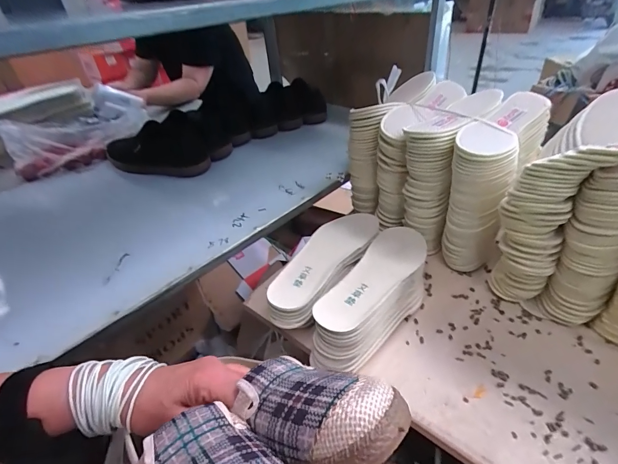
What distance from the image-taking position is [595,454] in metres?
0.342

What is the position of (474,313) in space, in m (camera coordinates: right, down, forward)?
(0.240, 0.118, 0.490)

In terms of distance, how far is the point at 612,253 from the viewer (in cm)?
38.0

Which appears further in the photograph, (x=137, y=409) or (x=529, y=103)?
(x=529, y=103)

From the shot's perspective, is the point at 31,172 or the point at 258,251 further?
the point at 258,251

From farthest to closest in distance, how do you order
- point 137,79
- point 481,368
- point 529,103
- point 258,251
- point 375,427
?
1. point 137,79
2. point 258,251
3. point 529,103
4. point 481,368
5. point 375,427

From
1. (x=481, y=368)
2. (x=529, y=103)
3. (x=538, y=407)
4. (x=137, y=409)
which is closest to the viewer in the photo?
(x=137, y=409)

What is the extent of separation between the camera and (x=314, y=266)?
0.507m

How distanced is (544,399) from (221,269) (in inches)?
38.06

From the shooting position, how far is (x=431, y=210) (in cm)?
54.3

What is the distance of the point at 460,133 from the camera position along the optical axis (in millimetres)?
481

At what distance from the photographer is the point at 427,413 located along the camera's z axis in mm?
384

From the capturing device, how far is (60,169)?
78.0 cm

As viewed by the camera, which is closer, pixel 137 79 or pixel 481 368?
pixel 481 368

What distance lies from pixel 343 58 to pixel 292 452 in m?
1.060

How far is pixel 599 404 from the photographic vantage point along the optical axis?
0.380 m

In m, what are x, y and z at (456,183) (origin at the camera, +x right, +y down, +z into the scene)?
(0.204, -0.068, 0.468)

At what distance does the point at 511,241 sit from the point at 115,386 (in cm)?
45.5

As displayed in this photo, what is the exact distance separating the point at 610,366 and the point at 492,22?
2569 mm

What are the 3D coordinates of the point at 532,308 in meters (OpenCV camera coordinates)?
(0.322, 0.110, 0.488)

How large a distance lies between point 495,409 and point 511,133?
1.216 feet

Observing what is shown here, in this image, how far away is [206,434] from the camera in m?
0.214

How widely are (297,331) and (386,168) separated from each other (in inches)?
11.82
